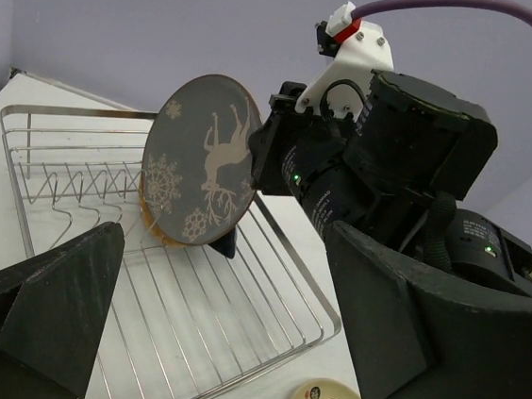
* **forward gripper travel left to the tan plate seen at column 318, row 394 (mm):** 9
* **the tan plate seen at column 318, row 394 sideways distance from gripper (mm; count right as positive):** +109
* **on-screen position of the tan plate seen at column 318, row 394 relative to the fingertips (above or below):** below
